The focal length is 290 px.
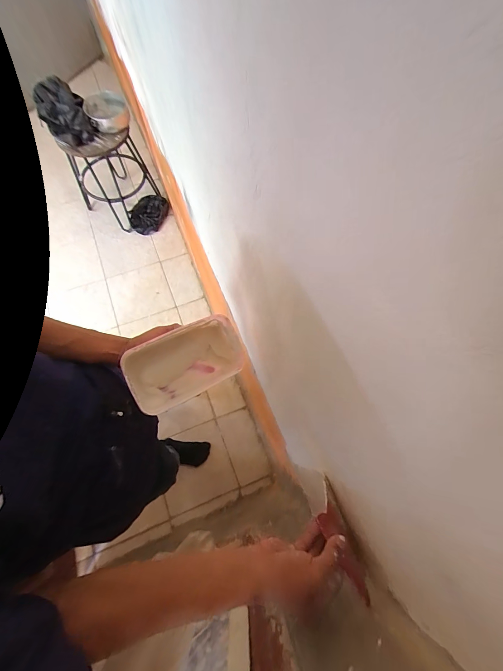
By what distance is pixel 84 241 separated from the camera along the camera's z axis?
175.6cm

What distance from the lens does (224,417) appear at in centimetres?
137.0

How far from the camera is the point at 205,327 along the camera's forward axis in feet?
1.794

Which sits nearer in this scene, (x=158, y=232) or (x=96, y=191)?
(x=96, y=191)

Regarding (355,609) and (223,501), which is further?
(223,501)

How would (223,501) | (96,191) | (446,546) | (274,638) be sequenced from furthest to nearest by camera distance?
(96,191) > (223,501) > (274,638) > (446,546)

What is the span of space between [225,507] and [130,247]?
149.1cm

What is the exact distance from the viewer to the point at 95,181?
1.503m

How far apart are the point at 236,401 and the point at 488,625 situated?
3.911ft

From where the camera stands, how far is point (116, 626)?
31.1 cm

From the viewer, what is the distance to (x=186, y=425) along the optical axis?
134.9 cm

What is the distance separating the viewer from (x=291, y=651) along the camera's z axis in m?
0.333

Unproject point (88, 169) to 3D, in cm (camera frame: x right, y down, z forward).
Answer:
(-82.1, -83.2, 145.7)

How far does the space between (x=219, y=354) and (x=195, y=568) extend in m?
0.317

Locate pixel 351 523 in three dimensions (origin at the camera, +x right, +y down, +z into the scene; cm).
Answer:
(13.4, 25.3, 39.0)

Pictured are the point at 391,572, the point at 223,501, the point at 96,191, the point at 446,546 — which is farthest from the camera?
the point at 96,191

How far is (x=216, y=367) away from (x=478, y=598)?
436mm

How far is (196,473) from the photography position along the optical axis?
1291mm

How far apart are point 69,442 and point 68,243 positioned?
67.00 inches

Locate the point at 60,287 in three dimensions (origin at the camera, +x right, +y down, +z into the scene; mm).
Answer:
(-1009, -255, 1532)

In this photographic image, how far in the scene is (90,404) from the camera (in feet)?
1.516

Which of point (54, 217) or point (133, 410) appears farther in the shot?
point (54, 217)

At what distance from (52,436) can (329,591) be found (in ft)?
1.374
